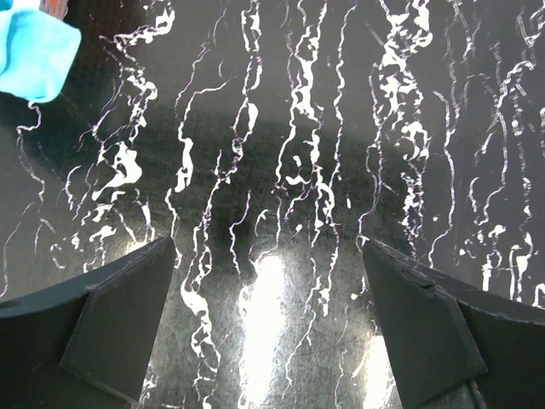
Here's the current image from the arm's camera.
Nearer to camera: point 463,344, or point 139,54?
point 463,344
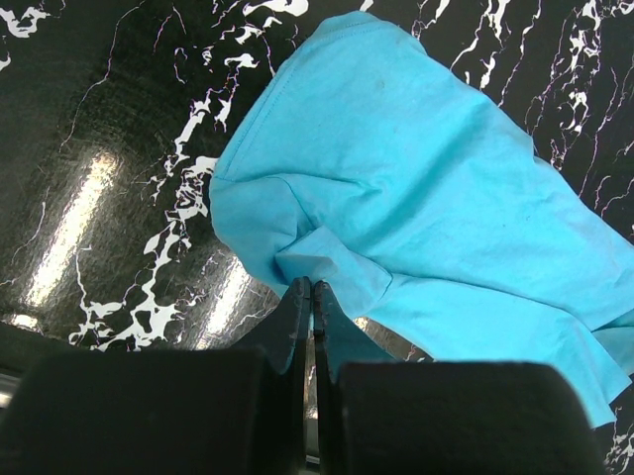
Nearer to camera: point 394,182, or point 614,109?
point 394,182
